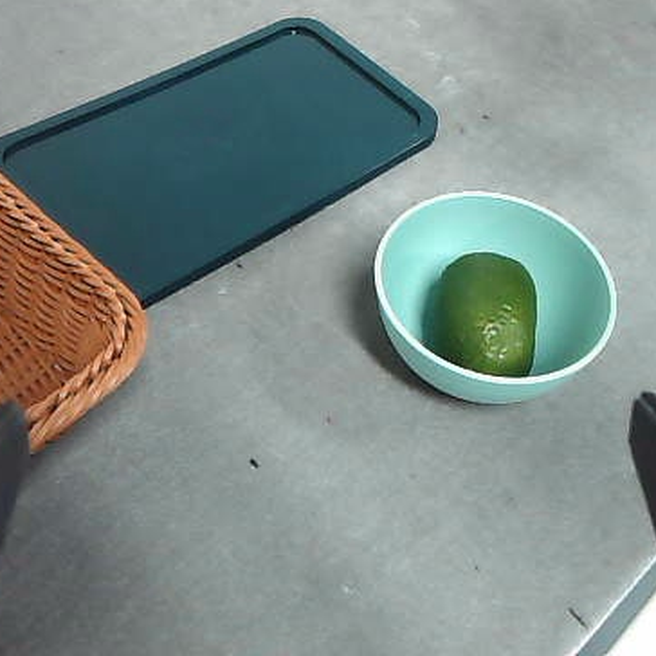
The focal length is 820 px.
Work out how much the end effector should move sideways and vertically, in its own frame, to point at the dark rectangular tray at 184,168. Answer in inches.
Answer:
Shift 3.8 inches to the left and 3.1 inches down.
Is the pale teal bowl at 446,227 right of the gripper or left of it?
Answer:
Right.
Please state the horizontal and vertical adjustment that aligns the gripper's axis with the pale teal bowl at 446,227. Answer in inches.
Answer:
To center the pale teal bowl at 446,227 on the tool axis, the gripper moves 2.5 inches to the right and 3.6 inches down.
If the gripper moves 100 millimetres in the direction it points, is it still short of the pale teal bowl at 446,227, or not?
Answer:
yep
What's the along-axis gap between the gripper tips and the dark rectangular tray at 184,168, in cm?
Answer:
The dark rectangular tray at 184,168: 39.7 centimetres.
